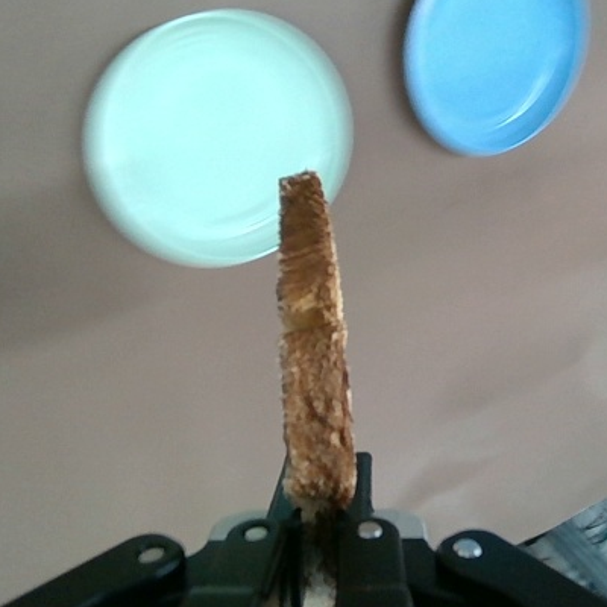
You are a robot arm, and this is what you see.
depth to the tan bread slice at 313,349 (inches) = 4.8
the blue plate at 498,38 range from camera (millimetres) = 554
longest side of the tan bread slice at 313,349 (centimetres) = 7.8
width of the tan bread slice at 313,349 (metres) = 0.014
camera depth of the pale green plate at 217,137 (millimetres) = 473
